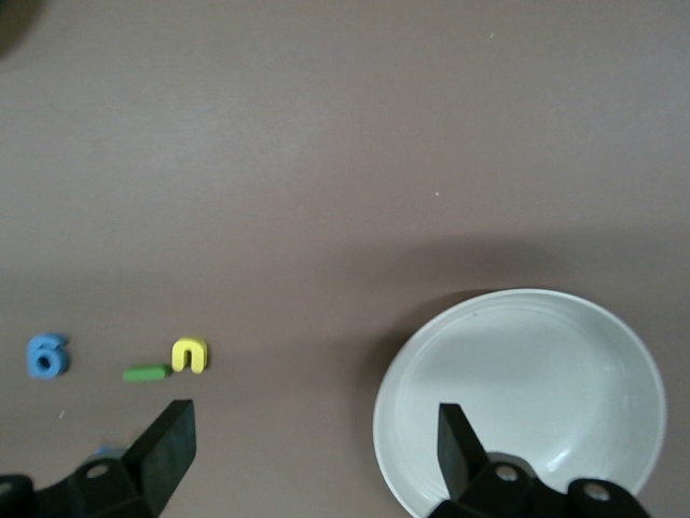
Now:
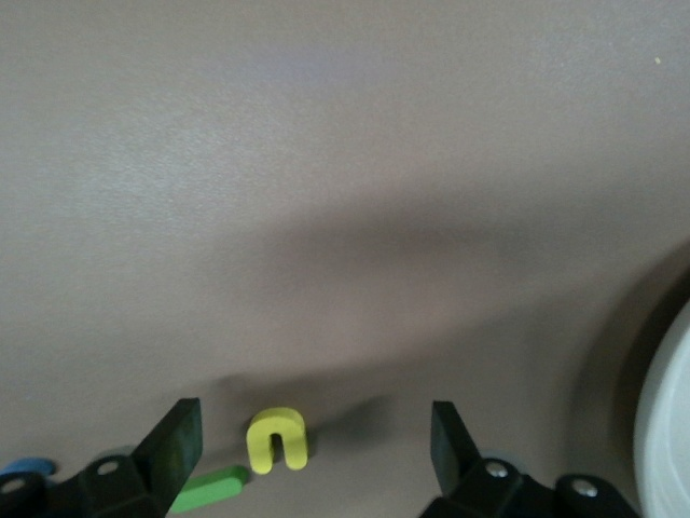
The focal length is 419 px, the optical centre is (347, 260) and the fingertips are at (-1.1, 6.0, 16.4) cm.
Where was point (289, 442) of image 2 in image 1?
[195, 356]
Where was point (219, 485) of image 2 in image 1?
[152, 372]
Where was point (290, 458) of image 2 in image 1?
[194, 365]
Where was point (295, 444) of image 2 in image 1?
[198, 358]
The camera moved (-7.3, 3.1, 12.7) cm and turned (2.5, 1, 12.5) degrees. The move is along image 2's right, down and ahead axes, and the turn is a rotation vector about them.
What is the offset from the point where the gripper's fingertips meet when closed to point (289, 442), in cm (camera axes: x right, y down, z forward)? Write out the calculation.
Match in image 1: (195, 356)
Lens distortion: small
Corrected for the turn = (195, 356) rotated by (-2.5, -1, -12.5) degrees = (212, 408)
Disparity in x = 212 - 289 = -77 px
Pixels from centre = 212 - 347 = -135 px
Depth = (focal length × move right - pixels from centre × move ahead) / disparity = (419 × (-7.3) - (-135) × 12.7) / (-77) = (-3058.7 - (-1714.5)) / (-77) = -1344.2 / (-77) = 17.5 cm
Right of the camera = (x - centre x) × depth / focal length = (289 - 347) × 17.5 / 419 = -2.4 cm
Down from the camera = (y - centre y) × depth / focal length = (442 - 260) × 17.5 / 419 = 7.6 cm
From the fingertips = (right, down, depth) - fingertips = (-2.4, 7.6, 17.5) - (-1.1, 6.0, 16.4) = (-1.3, 1.6, 1.1) cm
Between the fingers? maybe
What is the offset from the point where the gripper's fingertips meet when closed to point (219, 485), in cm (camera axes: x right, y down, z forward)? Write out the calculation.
Match in image 1: (152, 372)
Lens distortion: small
Corrected for the turn = (152, 372) rotated by (-2.5, -1, -12.5) degrees = (172, 434)
Disparity in y = 434 - 485 = -51 px
Pixels from centre = 434 - 260 = 174 px
Depth = (focal length × move down - pixels from centre × move ahead) / disparity = (419 × 3.1 - 174 × 12.7) / (-51) = (1298.9 - 2209.8) / (-51) = -910.9 / (-51) = 17.9 cm
Right of the camera = (x - centre x) × depth / focal length = (219 - 347) × 17.9 / 419 = -5.5 cm
Down from the camera = (y - centre y) × depth / focal length = (485 - 260) × 17.9 / 419 = 9.6 cm
From the fingertips = (right, down, depth) - fingertips = (-5.5, 9.6, 17.9) - (-1.1, 6.0, 16.4) = (-4.4, 3.6, 1.5) cm
Between the fingers? no
